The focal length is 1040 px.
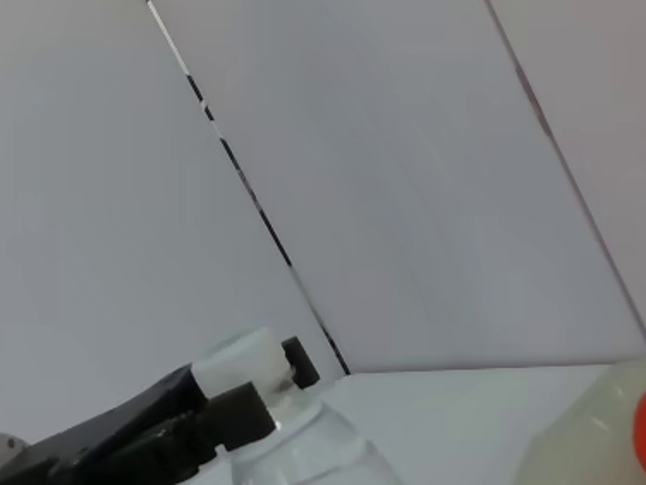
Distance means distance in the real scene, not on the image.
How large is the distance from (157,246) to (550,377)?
394 millimetres

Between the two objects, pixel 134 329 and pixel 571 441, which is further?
pixel 134 329

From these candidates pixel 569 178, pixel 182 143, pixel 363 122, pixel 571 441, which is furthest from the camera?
pixel 182 143

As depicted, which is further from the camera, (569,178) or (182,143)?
(182,143)

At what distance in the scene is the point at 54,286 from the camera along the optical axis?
3.029 feet

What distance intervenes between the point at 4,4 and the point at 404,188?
39.3 cm

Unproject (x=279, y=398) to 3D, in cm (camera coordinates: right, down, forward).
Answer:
(-1.6, 5.5, 36.7)

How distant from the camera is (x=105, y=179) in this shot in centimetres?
95.4

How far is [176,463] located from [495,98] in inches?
16.37

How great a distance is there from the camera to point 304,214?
0.96 m

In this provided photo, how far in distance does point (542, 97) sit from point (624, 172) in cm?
7.0

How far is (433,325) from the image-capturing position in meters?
0.89

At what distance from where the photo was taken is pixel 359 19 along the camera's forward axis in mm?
764

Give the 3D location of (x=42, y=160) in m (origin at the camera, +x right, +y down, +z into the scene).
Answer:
(-0.250, -0.073, 0.927)

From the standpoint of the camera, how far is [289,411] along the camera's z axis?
0.37m

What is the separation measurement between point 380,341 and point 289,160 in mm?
190

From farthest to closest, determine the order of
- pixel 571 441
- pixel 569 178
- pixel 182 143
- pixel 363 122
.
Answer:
pixel 182 143
pixel 363 122
pixel 569 178
pixel 571 441

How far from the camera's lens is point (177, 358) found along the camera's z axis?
0.97m

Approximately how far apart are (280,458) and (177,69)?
0.68 metres

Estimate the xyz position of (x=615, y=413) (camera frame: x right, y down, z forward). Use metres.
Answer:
(0.146, 0.085, 0.521)

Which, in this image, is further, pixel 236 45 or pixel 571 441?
pixel 236 45

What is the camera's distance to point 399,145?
802mm

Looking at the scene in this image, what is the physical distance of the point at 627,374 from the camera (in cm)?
53.8
